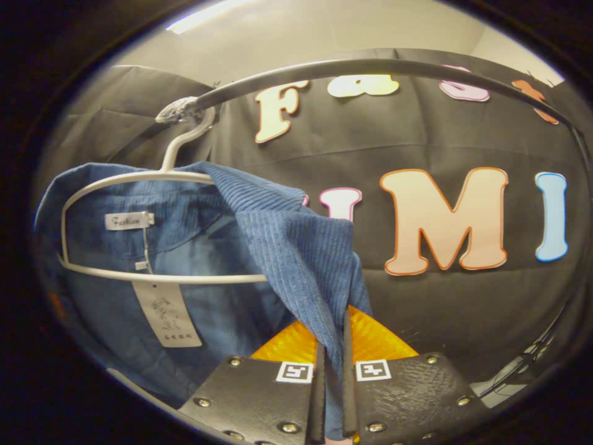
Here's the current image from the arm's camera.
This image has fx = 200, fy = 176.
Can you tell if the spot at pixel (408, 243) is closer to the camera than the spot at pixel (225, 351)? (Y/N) N
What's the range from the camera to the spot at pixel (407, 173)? ~42.6 centimetres
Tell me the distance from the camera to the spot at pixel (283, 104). ~66.7 centimetres
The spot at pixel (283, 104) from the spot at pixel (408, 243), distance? ~73.3 centimetres
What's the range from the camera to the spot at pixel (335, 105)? ~55.0 centimetres
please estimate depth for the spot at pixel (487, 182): ~30.5 centimetres
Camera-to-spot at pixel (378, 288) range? ~46.1 centimetres
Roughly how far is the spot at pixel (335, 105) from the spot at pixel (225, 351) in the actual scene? ~74.4 centimetres
